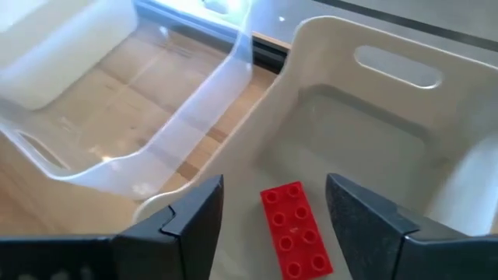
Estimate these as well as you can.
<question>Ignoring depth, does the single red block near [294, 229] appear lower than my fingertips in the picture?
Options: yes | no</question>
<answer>yes</answer>
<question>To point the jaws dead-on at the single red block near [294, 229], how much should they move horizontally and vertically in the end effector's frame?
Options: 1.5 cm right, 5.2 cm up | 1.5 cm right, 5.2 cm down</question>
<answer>1.5 cm right, 5.2 cm down</answer>
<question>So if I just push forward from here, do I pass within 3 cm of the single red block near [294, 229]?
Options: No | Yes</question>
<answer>No</answer>
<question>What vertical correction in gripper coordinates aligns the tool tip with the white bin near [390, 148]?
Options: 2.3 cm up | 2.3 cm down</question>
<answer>2.3 cm down</answer>
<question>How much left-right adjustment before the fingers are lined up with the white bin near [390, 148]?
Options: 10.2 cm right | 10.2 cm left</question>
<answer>10.2 cm right</answer>
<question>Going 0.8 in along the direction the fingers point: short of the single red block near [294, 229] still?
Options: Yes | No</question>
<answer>Yes</answer>
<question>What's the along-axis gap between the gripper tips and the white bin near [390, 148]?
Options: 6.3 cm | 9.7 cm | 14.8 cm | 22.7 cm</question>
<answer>9.7 cm</answer>
